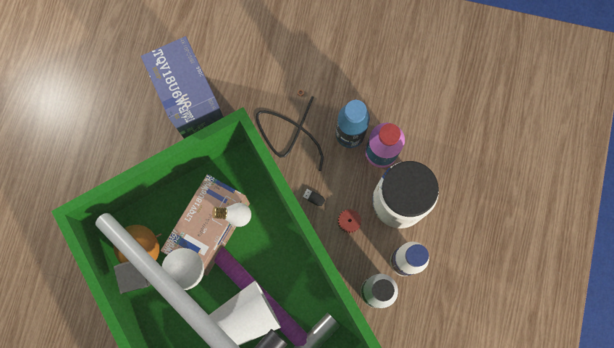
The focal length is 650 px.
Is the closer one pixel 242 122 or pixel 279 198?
pixel 242 122

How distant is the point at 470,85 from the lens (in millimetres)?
1048

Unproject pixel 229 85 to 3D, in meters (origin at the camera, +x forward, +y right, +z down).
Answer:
(1.048, -0.125, -0.144)

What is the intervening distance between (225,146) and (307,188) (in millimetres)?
142

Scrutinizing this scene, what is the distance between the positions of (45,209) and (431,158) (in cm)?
61.1

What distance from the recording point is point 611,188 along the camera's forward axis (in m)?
1.708

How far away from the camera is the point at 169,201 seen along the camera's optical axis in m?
1.007

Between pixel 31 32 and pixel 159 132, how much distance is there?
277mm

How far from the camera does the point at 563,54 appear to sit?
1.058 meters

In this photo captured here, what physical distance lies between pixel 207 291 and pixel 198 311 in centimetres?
17.2

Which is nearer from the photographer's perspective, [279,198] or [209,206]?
[209,206]

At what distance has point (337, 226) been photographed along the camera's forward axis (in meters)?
1.002

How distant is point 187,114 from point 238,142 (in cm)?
13.9

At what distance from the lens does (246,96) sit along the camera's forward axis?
3.427 feet

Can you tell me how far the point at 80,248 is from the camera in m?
0.876

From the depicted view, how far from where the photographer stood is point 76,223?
91.7cm

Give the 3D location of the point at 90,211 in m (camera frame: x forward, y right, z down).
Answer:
(0.932, -0.311, 0.054)

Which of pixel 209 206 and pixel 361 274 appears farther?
pixel 361 274

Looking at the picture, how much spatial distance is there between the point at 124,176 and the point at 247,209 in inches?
6.94

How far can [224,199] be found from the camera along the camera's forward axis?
36.53 inches

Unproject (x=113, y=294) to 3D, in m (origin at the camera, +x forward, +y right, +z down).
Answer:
(0.904, -0.271, 0.168)
